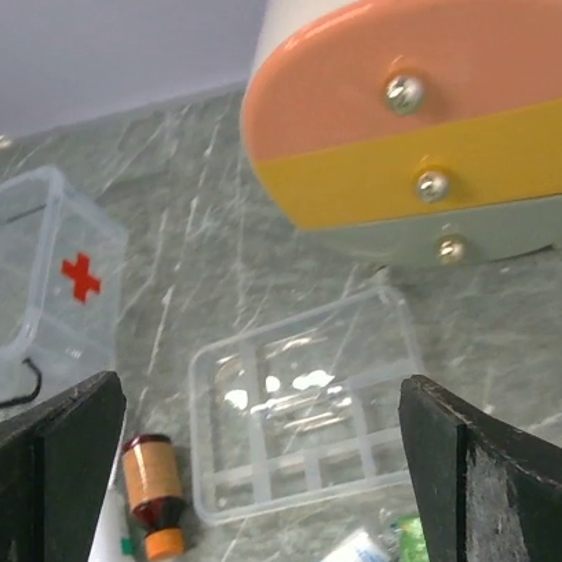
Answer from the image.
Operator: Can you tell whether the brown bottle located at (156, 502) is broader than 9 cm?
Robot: No.
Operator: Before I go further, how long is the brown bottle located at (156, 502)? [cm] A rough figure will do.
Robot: Roughly 10 cm.
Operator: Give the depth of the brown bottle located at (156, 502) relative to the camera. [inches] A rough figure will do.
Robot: Roughly 17 in.
